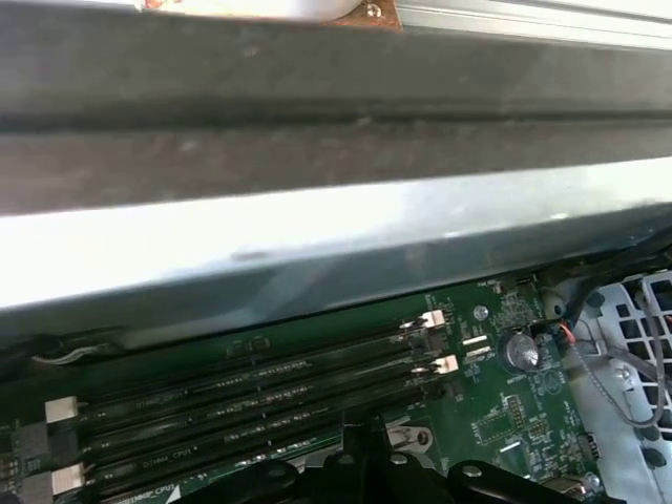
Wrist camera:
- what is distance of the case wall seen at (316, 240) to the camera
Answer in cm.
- 2.9 centimeters
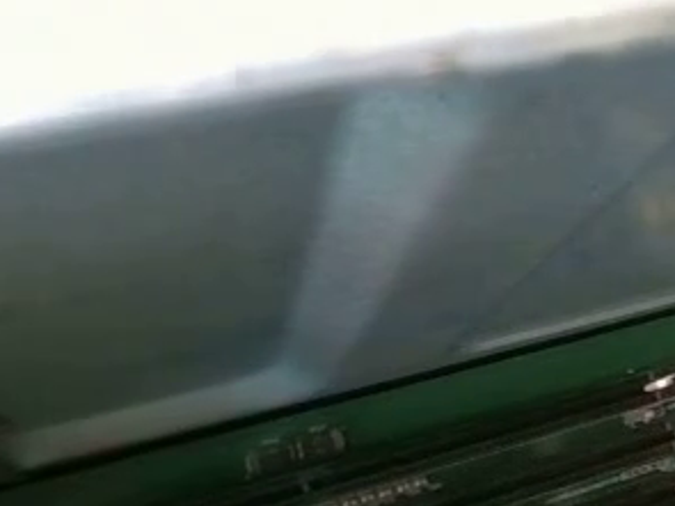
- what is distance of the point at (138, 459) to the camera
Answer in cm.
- 16.4 centimeters
